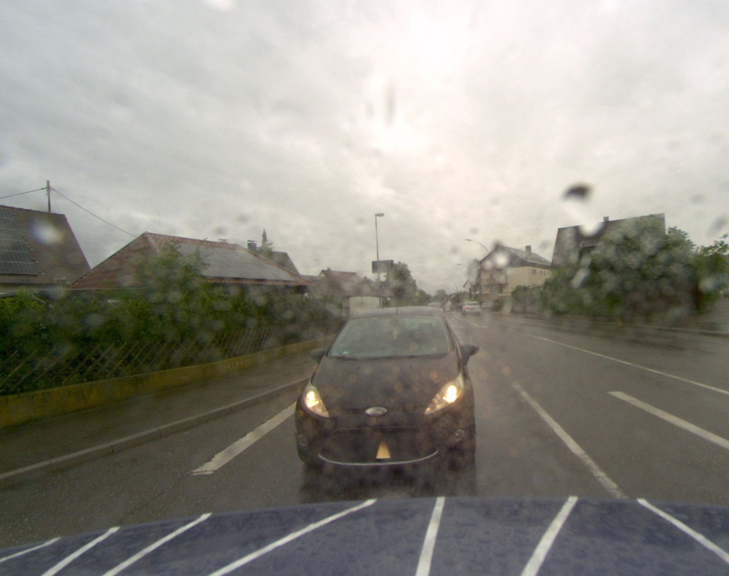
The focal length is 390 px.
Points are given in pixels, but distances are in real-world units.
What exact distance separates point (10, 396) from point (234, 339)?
3.56 m

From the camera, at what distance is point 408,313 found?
145ft

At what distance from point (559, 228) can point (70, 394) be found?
138 ft

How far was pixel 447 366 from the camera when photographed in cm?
425

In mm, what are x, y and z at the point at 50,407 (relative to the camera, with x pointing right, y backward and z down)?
(-4317, -6547, 1721)

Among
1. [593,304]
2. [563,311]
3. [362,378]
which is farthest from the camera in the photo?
[563,311]

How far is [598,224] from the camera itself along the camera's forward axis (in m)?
36.7

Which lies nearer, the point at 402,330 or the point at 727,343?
the point at 402,330

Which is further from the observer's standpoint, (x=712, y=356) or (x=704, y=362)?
(x=712, y=356)

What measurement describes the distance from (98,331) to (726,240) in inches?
1885

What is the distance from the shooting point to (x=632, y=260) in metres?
17.8

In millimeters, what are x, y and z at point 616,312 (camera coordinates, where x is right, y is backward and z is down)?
(14516, -20012, 1392)

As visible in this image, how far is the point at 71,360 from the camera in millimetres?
6932

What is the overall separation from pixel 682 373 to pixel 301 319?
10.6m

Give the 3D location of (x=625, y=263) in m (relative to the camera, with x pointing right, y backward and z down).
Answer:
(14.12, -18.81, -1.35)

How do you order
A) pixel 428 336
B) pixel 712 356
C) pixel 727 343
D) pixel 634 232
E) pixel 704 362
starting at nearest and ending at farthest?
pixel 428 336
pixel 704 362
pixel 712 356
pixel 727 343
pixel 634 232

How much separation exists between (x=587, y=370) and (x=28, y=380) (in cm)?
959

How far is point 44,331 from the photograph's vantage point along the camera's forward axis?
6.73 meters

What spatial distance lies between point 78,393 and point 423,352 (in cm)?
552

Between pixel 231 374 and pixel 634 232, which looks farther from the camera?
pixel 634 232

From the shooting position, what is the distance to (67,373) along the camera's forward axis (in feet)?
22.8

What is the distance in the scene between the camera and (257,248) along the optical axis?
54288mm

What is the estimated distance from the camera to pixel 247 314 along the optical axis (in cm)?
1049
